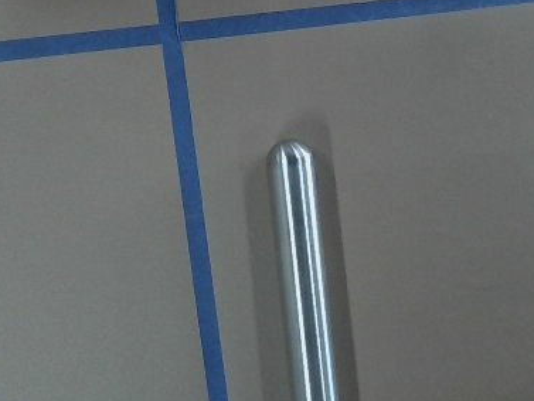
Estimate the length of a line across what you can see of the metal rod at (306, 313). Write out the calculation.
Physical size: about 2.1 cm
Edges: (287, 315), (328, 311)
Apparent size = sqrt((328 - 287)^2 + (315 - 311)^2) = 41 px
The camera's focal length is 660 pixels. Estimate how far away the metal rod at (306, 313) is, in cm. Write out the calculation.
Distance = focal length * physical size / apparent size = 660 * 2.1 / 41 = 33.8 cm
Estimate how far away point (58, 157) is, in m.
0.33
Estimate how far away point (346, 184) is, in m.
0.34
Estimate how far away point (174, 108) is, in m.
0.33
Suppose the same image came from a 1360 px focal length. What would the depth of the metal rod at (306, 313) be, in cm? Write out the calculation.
Distance = focal length * physical size / apparent size = 1360 * 2.1 / 41 = 69.7 cm
